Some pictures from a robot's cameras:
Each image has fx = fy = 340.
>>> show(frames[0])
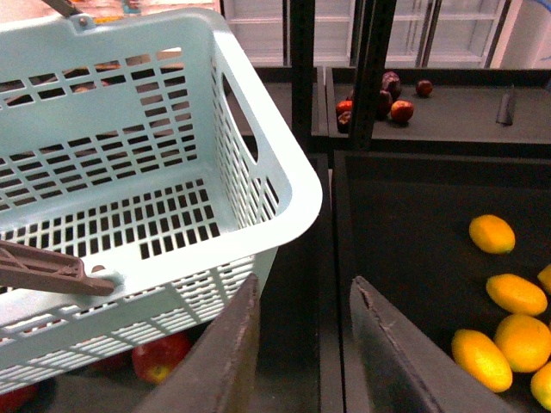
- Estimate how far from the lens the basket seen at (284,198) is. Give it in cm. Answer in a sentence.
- It's about 22.0 centimetres away.
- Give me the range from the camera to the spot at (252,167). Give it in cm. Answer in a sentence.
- I'd estimate 28.6 centimetres.
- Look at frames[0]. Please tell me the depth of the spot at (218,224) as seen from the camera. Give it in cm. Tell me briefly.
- 41.4 centimetres, roughly.
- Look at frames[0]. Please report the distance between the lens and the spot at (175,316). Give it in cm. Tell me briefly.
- Looks like 27.6 centimetres.
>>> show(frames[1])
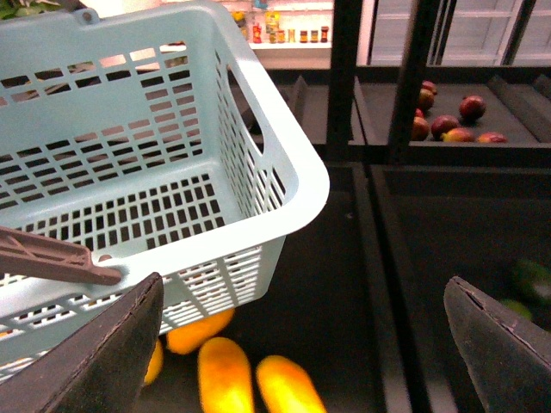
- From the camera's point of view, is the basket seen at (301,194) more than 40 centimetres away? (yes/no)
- No.
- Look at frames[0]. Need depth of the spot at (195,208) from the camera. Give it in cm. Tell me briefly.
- Depth: 43.4 centimetres.
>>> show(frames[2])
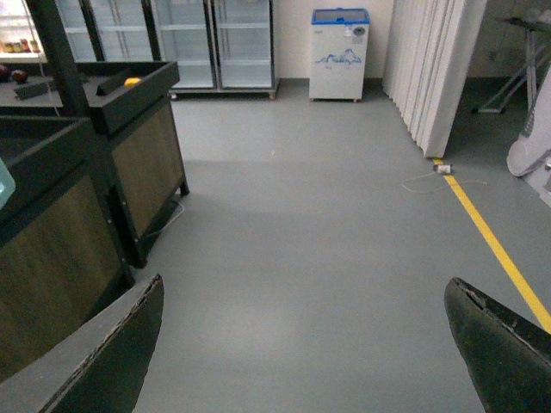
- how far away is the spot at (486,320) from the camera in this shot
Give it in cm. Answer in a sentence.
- The camera is 8.2 centimetres from the spot at (486,320).
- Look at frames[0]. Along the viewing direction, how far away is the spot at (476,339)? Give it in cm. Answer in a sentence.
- The camera is 47.8 centimetres from the spot at (476,339).
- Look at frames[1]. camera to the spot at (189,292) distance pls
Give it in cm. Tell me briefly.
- 24.0 centimetres.
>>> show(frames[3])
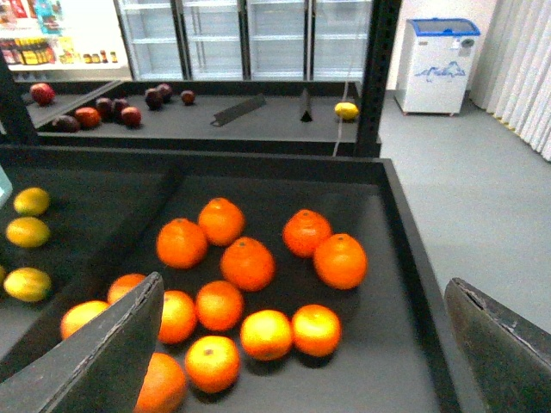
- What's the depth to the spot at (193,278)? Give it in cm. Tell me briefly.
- 65.8 centimetres or so.
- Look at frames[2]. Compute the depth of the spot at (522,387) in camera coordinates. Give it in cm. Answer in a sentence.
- I'd estimate 7.3 centimetres.
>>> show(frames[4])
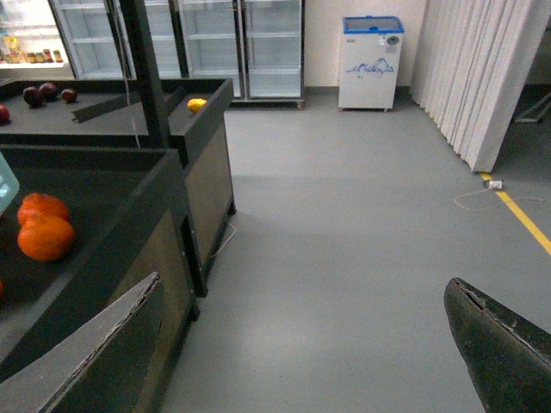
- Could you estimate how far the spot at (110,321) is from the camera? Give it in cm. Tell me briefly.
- About 7.7 centimetres.
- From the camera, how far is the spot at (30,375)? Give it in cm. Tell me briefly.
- 6.3 centimetres from the camera.
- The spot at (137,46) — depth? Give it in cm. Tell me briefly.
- About 86.6 centimetres from the camera.
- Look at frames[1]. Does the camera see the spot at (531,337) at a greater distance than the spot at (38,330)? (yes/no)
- No.
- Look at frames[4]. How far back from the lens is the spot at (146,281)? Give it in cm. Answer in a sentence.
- The depth is 9.3 centimetres.
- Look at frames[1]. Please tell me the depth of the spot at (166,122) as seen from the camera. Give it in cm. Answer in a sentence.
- Its depth is about 39.9 centimetres.
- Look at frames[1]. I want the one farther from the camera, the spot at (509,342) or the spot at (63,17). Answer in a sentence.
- That would be the spot at (63,17).
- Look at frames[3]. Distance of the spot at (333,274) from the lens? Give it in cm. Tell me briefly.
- About 58.1 centimetres from the camera.
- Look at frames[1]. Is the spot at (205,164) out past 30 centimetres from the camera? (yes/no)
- Yes.
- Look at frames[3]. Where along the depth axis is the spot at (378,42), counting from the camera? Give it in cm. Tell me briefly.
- Roughly 79.1 centimetres.
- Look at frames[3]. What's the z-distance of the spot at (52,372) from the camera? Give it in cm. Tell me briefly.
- Roughly 6.3 centimetres.
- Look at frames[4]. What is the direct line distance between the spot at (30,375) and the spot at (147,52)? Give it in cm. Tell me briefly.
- Straight line: 97.4 centimetres.
